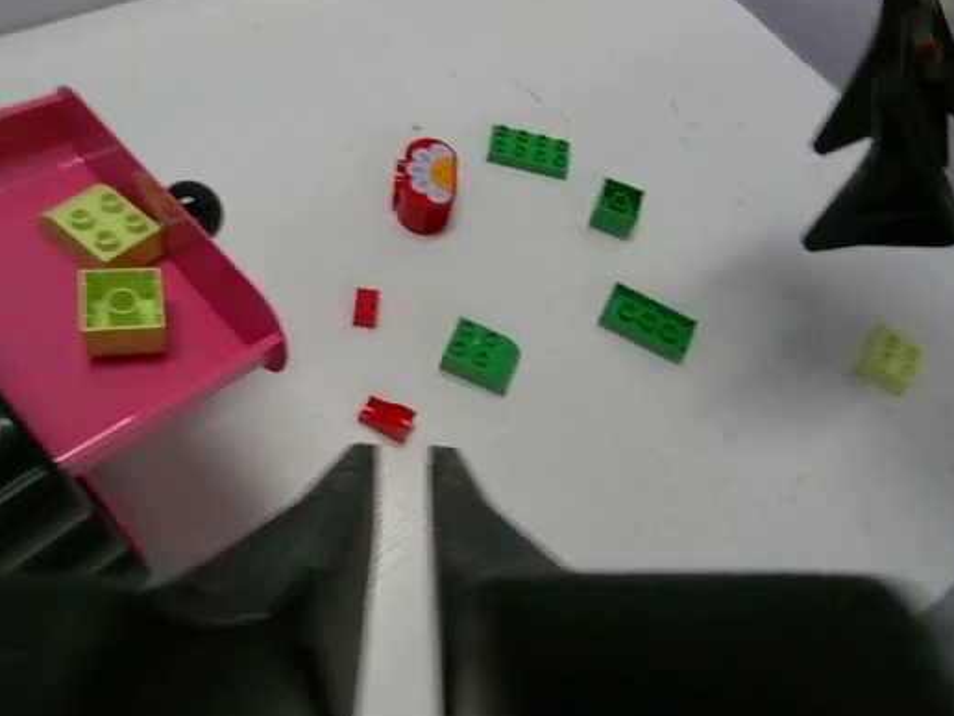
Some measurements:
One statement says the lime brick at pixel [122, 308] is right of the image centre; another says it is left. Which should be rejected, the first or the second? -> The first.
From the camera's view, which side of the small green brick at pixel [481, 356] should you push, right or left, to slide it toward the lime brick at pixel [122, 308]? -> Right.
